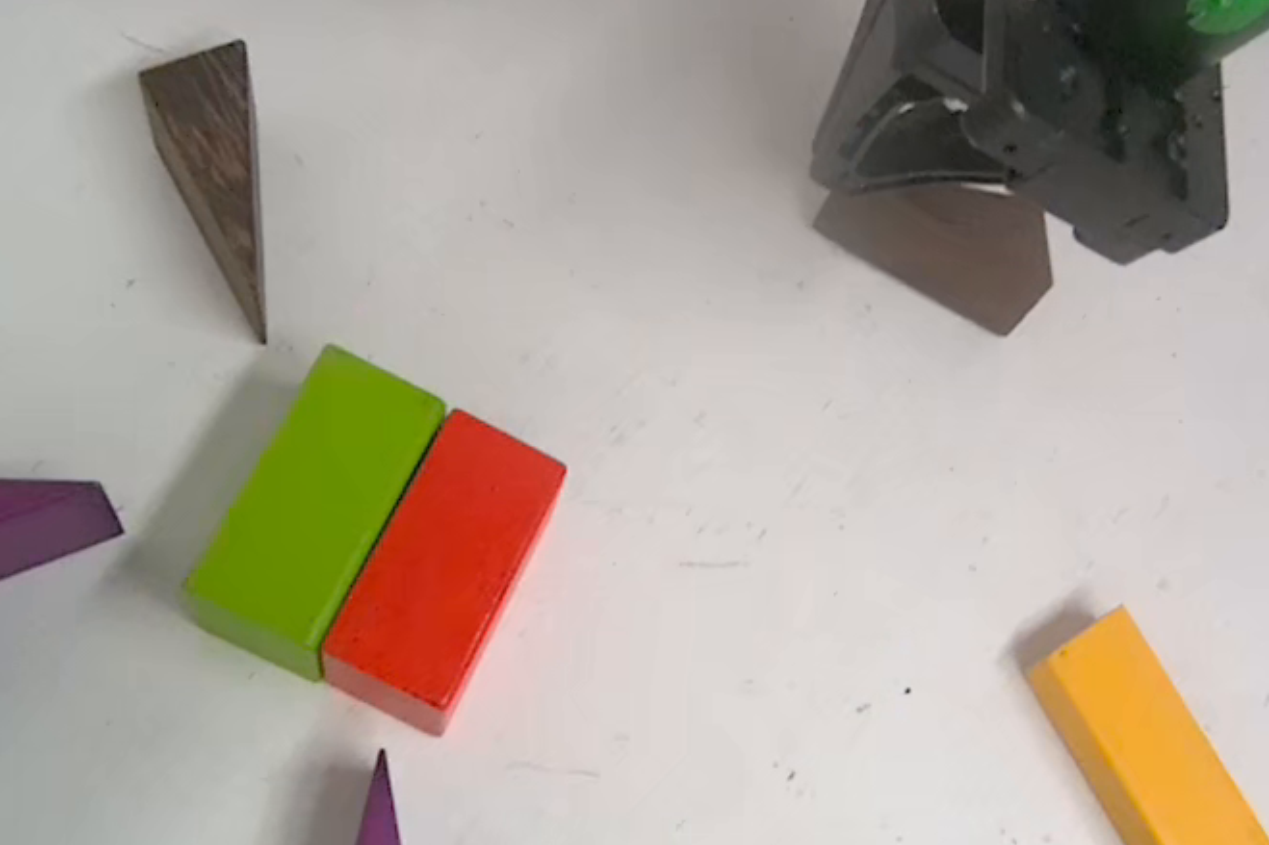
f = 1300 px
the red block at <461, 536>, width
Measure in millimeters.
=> Around 30 millimeters
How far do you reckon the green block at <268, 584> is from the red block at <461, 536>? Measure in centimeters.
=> Around 4.0 centimeters
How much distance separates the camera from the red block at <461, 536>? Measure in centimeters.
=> Around 28.4 centimeters
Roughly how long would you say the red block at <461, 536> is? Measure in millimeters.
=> Around 62 millimeters
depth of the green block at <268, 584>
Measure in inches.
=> Around 10.6 inches
